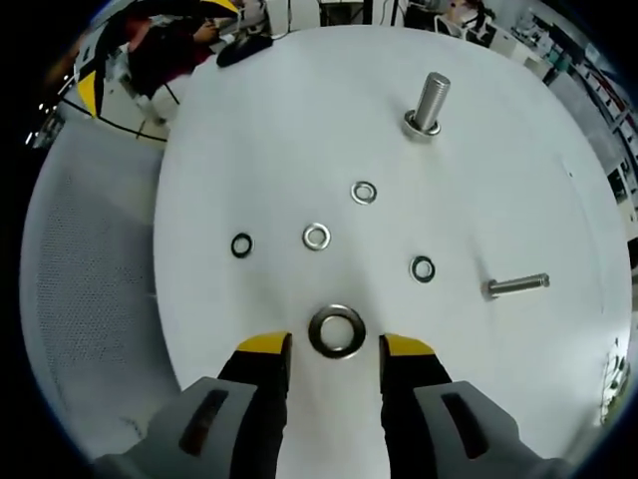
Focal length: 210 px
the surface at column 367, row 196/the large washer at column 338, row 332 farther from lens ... the surface at column 367, row 196
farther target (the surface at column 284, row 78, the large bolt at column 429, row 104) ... the surface at column 284, row 78
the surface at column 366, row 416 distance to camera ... 0.108 metres
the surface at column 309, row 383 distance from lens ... 0.118 metres
